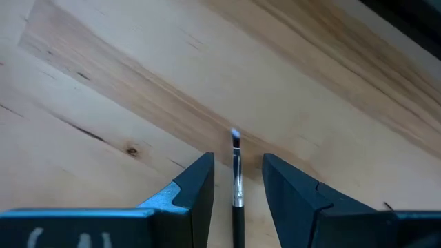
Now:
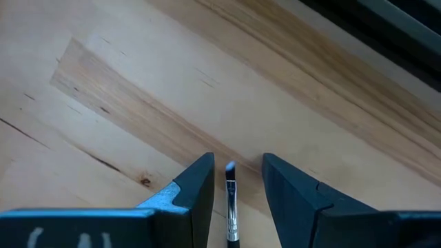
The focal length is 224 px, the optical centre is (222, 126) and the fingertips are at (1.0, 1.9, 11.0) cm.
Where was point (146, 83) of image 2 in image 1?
[129, 47]
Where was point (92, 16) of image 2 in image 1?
out of view
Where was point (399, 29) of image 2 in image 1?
out of view
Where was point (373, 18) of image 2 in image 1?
out of view
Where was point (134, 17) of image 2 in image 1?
out of view
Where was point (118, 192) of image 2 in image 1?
[104, 165]
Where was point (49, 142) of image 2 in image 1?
[22, 109]
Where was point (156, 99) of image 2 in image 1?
[142, 65]
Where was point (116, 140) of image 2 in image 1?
[97, 109]
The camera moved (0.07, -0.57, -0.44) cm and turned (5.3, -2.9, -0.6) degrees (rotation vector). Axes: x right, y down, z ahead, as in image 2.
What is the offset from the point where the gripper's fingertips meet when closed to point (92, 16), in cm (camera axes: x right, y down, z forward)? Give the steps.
Same point in image 1: out of view, so can't triangulate
Depth ≈ 10.2 cm
Right of the camera = (x - centre x) × depth / focal length = (92 - 222) × 10.2 / 224 = -5.9 cm
Down from the camera = (y - centre y) × depth / focal length = (16 - 126) × 10.2 / 224 = -5.0 cm
From the fingertips = (right, down, depth) - fingertips = (-5.9, -5.0, 10.2) - (1.0, 1.9, 11.0) = (-6.9, -6.9, -0.8) cm
Would the fingertips close on that exact spot? no
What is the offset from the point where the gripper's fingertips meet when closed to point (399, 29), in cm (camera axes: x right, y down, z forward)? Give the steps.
Same point in image 1: out of view, so can't triangulate
Depth ≈ 9.0 cm
Right of the camera = (x - centre x) × depth / focal length = (399 - 222) × 9.0 / 224 = 7.1 cm
Down from the camera = (y - centre y) × depth / focal length = (29 - 126) × 9.0 / 224 = -3.9 cm
From the fingertips = (right, down, depth) - fingertips = (7.1, -3.9, 9.0) - (1.0, 1.9, 11.0) = (6.1, -5.8, -2.0) cm
Would the fingertips close on that exact spot? no
